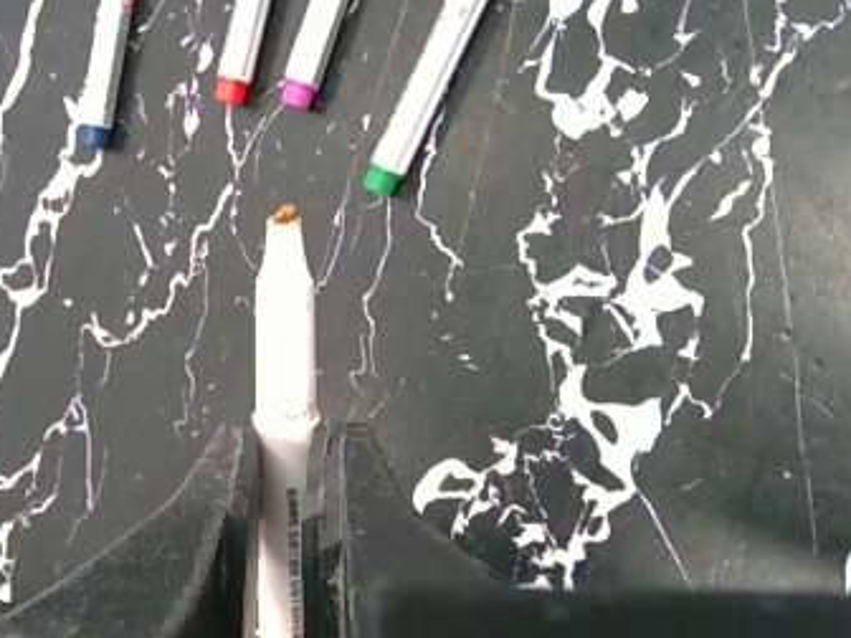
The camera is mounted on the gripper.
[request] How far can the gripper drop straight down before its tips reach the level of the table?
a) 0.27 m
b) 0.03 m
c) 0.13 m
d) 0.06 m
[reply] c)
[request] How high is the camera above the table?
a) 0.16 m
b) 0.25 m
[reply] b)
